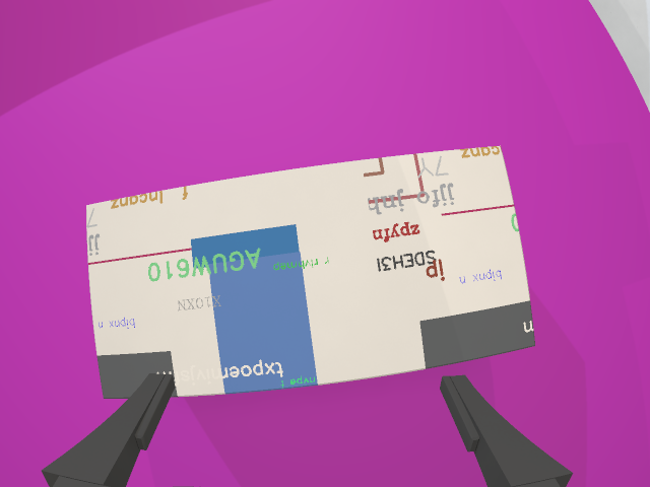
1. The spot at pixel 258,349, left or right of the fingertips, and how much? (in centimetres) Leave out the unit. Positive means left.
2.3
2. Where along the depth axis is the box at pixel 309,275, counting from the camera? (in centimetres) Leave out the unit.
19.6
3. Where along the depth axis is the spot at pixel 256,197, counting from the camera? (in centimetres) Leave out the unit.
20.2
4. does the spot at pixel 95,128 fall within 15 centimeters of gripper tips
Reply YES or NO.
NO
